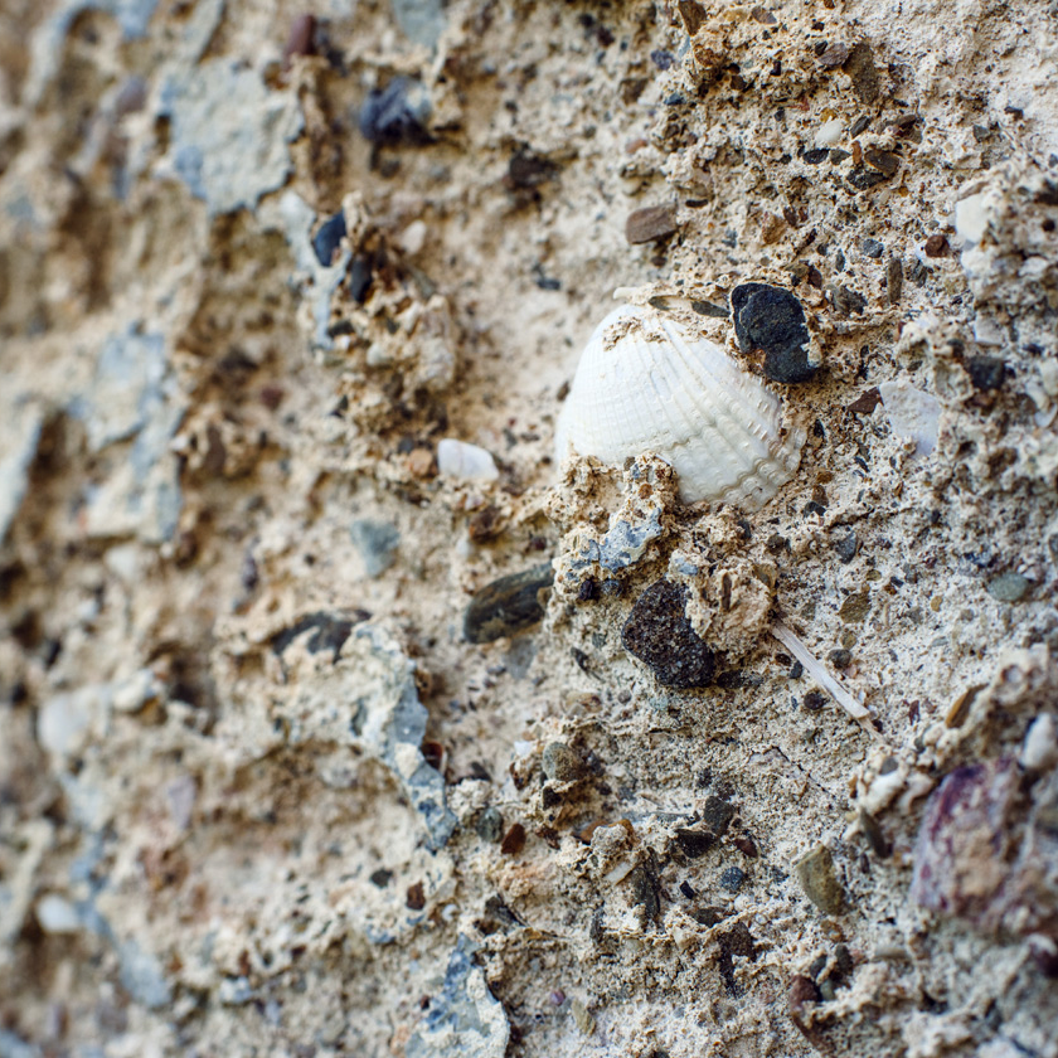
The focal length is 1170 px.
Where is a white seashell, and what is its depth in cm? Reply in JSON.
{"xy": [674, 409], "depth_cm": 11.1}
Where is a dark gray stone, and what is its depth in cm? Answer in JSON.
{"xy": [668, 637], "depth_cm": 11.3}
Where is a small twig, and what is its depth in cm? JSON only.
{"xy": [823, 674], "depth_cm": 11.1}
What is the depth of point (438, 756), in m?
0.13
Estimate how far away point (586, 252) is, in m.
0.13
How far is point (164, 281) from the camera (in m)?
0.15
